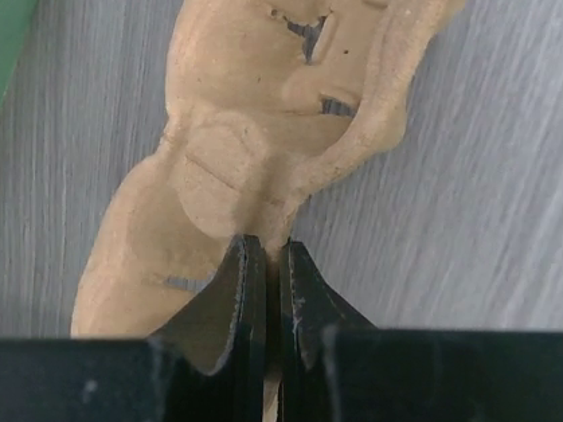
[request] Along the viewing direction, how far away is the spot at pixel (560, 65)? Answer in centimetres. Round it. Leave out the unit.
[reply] 20
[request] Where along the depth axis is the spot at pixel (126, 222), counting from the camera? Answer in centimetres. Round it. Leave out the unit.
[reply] 19
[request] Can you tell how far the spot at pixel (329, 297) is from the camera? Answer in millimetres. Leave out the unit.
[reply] 100
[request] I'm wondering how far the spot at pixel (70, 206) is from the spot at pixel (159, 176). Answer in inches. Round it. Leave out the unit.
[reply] 5
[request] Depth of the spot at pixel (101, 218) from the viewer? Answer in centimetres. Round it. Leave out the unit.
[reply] 29
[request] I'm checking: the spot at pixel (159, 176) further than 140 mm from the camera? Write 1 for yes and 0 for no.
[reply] 1
